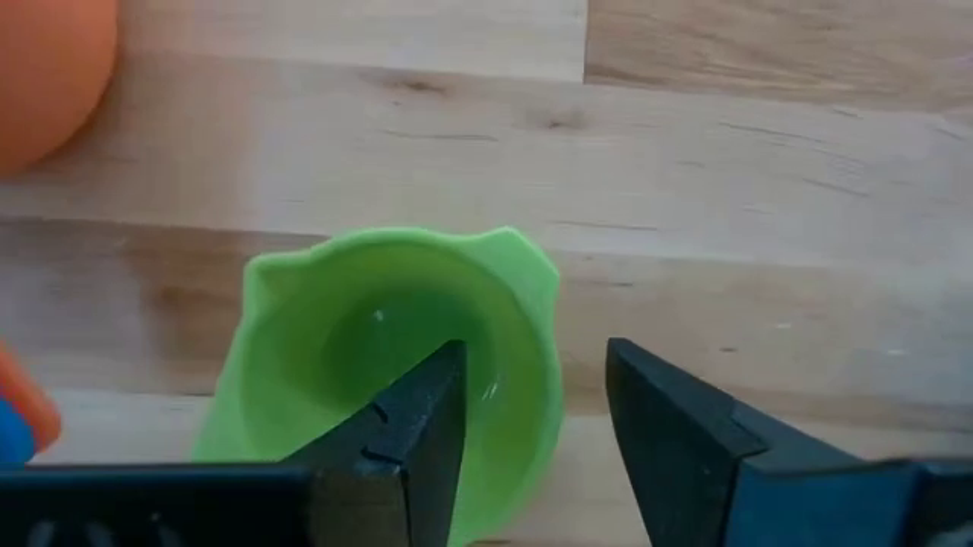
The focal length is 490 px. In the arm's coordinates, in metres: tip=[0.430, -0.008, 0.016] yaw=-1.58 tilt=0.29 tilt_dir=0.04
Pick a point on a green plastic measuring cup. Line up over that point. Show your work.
Green plastic measuring cup: at (356, 303)
Going straight down, the gripper lands at: (542, 359)
Gap right in the picture ≈ -0.044 m
Gap up in the picture ≈ 0.012 m
Picture right, in the arm's axes = (cos(yaw), sin(yaw)) = (cos(-1.58), sin(-1.58)) = (-0.009, -1.000)
Picture up, in the arm's axes = (-sin(yaw), cos(yaw)) = (1.000, -0.009)
Move = gap right × picture right + gap up × picture up = -0.044 × (-0.009, -1.000) + 0.012 × (1.000, -0.009) = (0.012, 0.044) m
Goal = tip + move = (0.430, -0.008) + (0.012, 0.044) = (0.442, 0.036) m
Distance to move = √(0.012² + 0.044²) = 0.046 m
Lined up before the move (within 0.02 m)? 0.046 ≥ 0.02, so no
